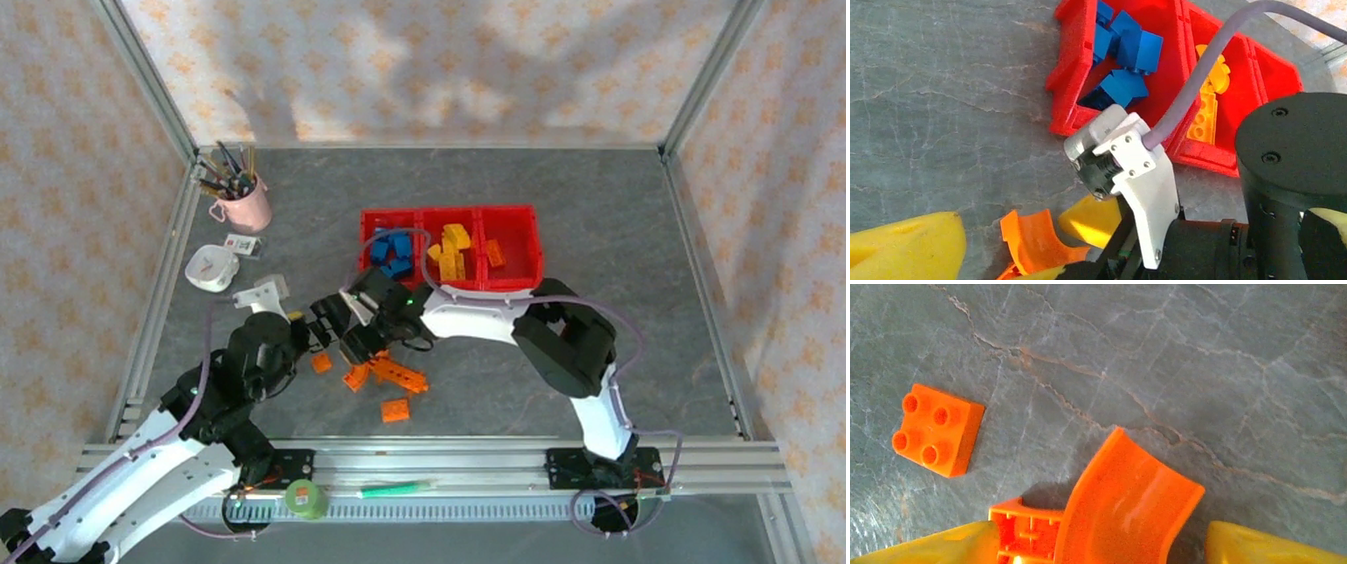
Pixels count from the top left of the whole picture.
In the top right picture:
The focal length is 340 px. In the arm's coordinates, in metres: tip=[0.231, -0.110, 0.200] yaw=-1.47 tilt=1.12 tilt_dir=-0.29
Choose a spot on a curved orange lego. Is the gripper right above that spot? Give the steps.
Curved orange lego: at (1029, 240)
Going straight down, the gripper lands at: (955, 272)
Offset right in the image: about 0.040 m
Offset up in the image: about 0.022 m
Image right, in the arm's axes = (cos(yaw), sin(yaw)) = (cos(-1.47), sin(-1.47)) = (0.101, -0.995)
Image up, in the arm's axes = (-sin(yaw), cos(yaw)) = (0.995, 0.101)
Move = offset right * image right + offset up * image up = 0.040 * (0.101, -0.995) + 0.022 * (0.995, 0.101) = (0.026, -0.038) m
New position = tip + move = (0.231, -0.110) + (0.026, -0.038) = (0.257, -0.148) m
Distance to move = sqrt(0.026^2 + (-0.038)^2) = 0.046 m
Lined up (within 0.02 m)? 0.046 >= 0.02, so no
